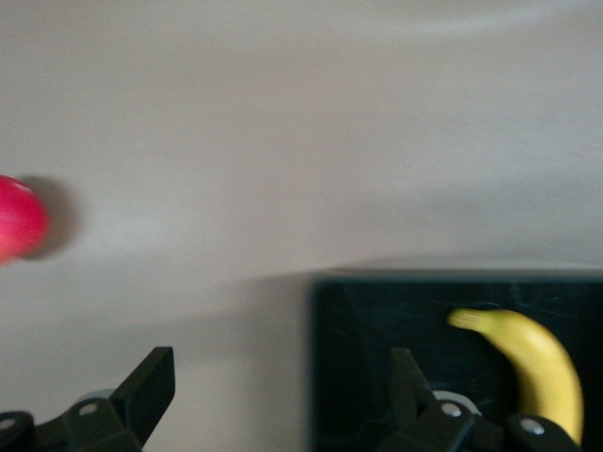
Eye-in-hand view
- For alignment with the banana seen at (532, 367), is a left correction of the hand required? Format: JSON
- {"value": false}
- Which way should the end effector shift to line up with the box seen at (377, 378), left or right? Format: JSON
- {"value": "right"}
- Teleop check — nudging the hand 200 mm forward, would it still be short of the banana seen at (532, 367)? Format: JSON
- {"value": false}
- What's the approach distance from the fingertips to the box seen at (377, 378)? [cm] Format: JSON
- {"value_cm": 17}
